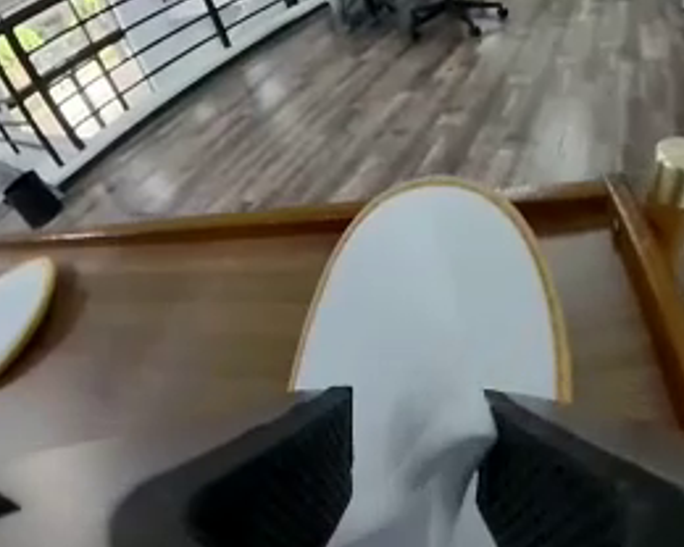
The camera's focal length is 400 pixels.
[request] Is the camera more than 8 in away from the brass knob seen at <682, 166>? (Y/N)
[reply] N.
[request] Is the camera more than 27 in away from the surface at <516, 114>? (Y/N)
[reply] Y.
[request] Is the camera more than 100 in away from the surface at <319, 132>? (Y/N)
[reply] N.
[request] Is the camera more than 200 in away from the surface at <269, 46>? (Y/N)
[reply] N.
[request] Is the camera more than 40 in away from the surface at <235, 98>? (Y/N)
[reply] Y.
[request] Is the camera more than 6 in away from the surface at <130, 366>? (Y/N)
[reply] Y.
